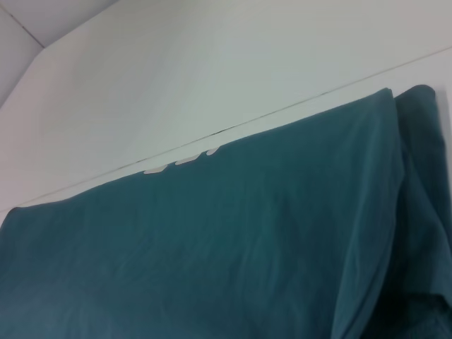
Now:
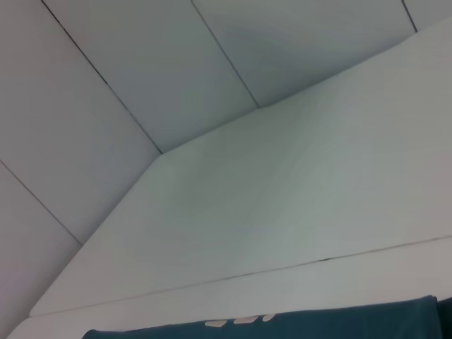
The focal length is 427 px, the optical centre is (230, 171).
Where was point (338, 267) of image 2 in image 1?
[231, 137]
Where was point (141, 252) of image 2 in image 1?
[28, 155]
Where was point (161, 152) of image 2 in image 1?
[43, 47]
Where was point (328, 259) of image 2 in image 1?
[221, 131]
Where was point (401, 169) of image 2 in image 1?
[292, 29]
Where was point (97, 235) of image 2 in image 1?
out of view
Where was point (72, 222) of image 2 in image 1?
out of view
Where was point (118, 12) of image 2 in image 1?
out of view
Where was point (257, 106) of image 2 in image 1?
out of view
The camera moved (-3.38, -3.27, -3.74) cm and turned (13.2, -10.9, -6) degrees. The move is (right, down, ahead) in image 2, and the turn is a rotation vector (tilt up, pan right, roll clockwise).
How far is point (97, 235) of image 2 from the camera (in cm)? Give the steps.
Match in image 1: out of view, so can't triangulate
Estimated depth ≈ 103.7 cm
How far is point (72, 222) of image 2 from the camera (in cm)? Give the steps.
Match in image 1: out of view, so can't triangulate
Estimated depth ≈ 106.7 cm
